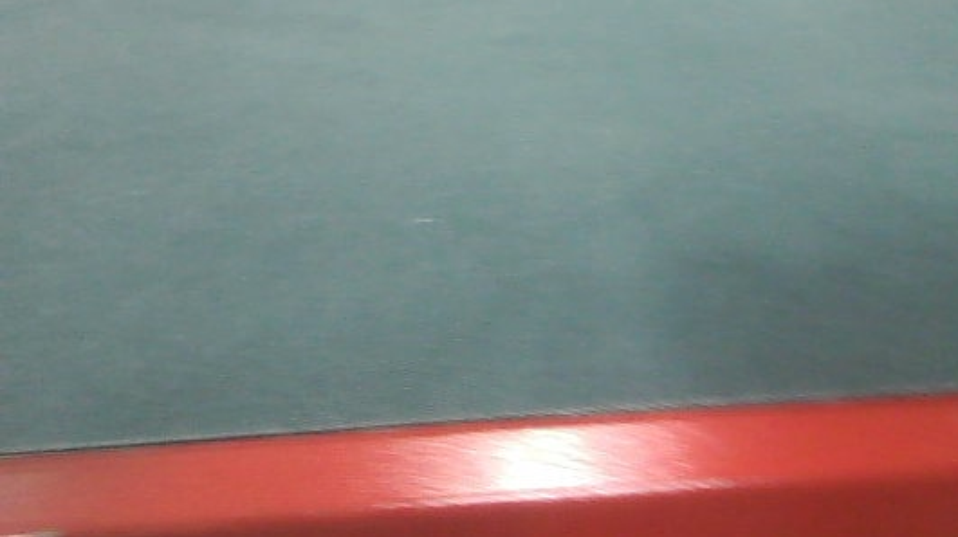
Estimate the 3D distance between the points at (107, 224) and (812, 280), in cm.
31.9
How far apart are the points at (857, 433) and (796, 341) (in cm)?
4.5
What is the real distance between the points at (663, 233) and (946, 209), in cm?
13.1
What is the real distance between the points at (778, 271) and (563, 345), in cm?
9.9
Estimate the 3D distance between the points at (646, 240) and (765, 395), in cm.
11.2
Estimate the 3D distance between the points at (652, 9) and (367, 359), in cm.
50.1
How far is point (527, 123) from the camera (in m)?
0.529
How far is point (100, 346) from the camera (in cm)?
32.3
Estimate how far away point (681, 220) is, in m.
0.404
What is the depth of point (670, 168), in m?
0.456
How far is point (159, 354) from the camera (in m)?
0.321
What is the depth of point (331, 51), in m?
0.665
